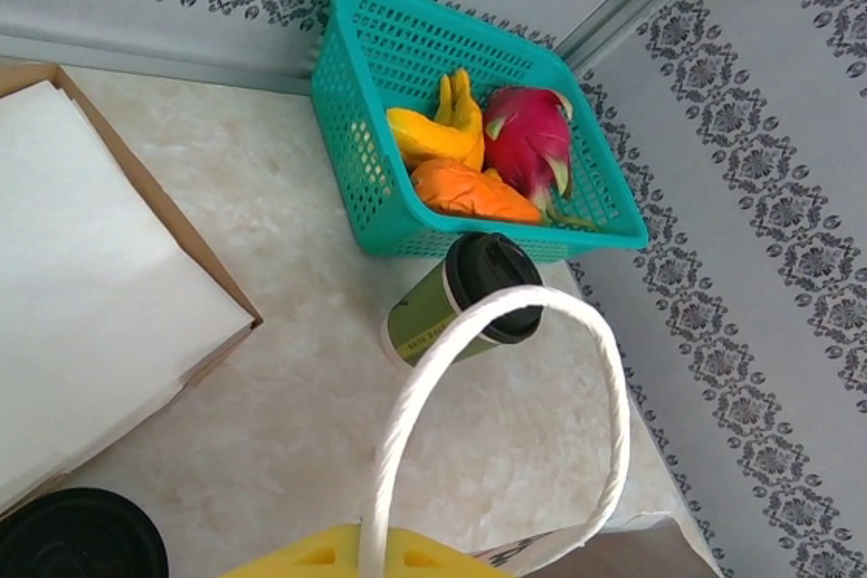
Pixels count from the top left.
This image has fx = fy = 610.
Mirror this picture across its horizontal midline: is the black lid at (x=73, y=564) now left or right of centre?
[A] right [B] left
[B]
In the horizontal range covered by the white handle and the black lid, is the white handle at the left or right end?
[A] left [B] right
[B]
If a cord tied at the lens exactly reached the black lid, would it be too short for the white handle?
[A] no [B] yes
[A]
